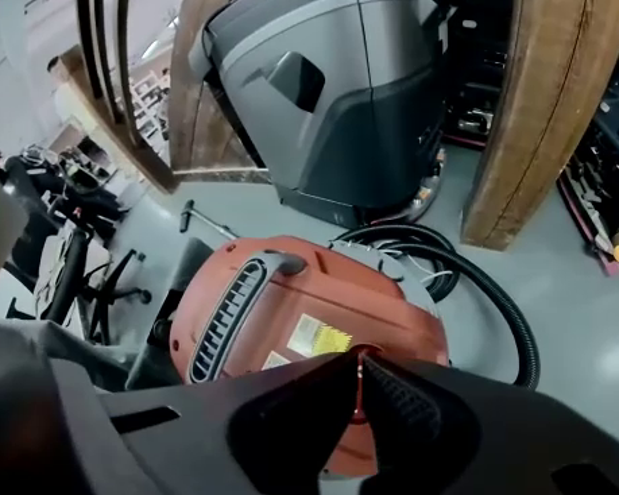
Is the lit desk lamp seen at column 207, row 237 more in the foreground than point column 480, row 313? Not visible
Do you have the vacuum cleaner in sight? Yes
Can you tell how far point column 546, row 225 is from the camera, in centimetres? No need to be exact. 43
